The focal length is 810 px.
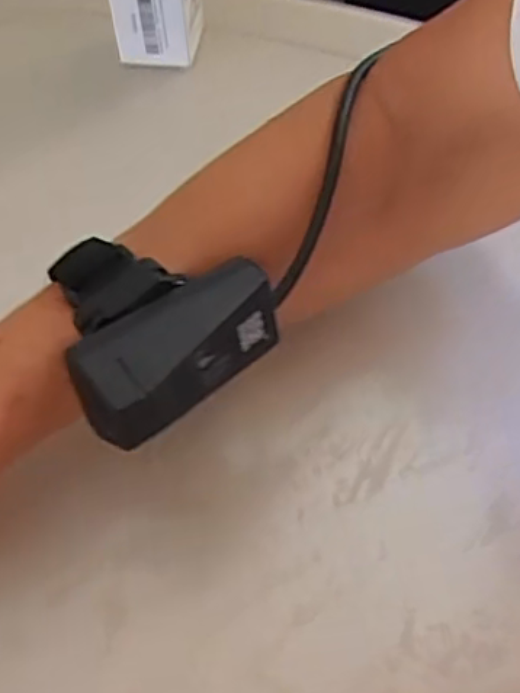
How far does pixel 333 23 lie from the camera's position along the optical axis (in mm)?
467

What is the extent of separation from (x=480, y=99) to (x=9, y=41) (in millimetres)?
324

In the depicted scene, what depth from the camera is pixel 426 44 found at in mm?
300

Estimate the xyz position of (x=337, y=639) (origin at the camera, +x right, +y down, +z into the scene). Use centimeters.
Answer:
(2.6, 9.9, 27.5)

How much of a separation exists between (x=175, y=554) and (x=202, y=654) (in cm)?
3.7

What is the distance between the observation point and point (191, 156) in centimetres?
48.0

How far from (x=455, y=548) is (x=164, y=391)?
0.127 metres

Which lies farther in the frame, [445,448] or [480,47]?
[445,448]

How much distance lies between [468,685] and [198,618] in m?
0.091

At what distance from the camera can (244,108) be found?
0.470 meters

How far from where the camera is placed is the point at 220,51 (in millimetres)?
460

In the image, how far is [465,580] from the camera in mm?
289

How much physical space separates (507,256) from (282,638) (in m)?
0.195

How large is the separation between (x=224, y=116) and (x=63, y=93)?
97 mm

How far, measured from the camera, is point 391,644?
0.276 meters

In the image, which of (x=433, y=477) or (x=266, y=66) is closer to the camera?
(x=433, y=477)

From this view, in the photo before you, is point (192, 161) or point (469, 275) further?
point (192, 161)

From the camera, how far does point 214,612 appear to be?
0.920 ft

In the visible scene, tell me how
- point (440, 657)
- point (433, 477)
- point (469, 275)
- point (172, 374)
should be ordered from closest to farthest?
point (172, 374) < point (440, 657) < point (433, 477) < point (469, 275)

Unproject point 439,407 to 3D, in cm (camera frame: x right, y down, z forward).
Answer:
(7.1, 2.5, 33.1)

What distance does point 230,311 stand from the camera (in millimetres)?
254

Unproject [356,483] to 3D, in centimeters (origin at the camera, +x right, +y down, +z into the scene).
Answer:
(3.6, 5.2, 31.0)

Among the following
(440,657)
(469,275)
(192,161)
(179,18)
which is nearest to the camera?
(440,657)
